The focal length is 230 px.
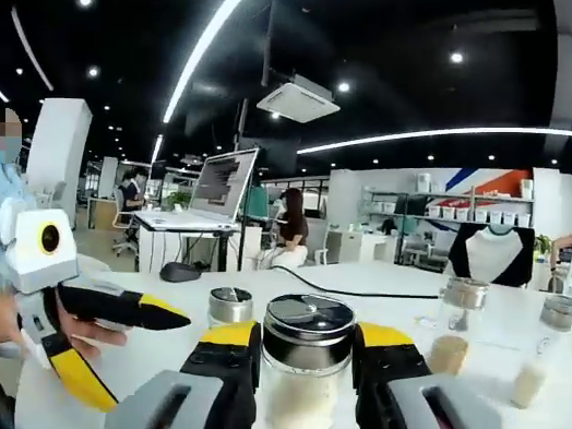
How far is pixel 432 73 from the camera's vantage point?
6.921 feet

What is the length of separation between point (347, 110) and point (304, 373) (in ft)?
13.88

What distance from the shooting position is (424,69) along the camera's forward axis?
6.897 feet

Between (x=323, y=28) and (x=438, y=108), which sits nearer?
(x=323, y=28)

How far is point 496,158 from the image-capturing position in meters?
3.25

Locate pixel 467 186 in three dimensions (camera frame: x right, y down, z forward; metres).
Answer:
(3.954, -0.660, 3.867)

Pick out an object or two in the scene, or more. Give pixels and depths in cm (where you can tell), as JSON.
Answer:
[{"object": "seasoning bottle", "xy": [305, 395], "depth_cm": 8.5}, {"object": "white table", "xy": [555, 427]}]

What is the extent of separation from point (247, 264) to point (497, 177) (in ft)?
16.67

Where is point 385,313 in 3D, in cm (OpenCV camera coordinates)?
(19.6, 19.9, 39.7)

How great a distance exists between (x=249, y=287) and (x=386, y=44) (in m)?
2.82

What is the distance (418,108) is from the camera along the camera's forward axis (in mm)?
3038

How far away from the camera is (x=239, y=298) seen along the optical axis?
207 mm

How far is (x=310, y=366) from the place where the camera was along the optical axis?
8.7 centimetres

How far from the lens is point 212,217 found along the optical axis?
2.374 ft

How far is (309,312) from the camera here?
10.2 centimetres

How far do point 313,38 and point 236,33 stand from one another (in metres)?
0.96

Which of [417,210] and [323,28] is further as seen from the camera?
[417,210]

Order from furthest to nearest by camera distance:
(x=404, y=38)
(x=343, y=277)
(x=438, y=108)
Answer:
(x=438, y=108) → (x=404, y=38) → (x=343, y=277)
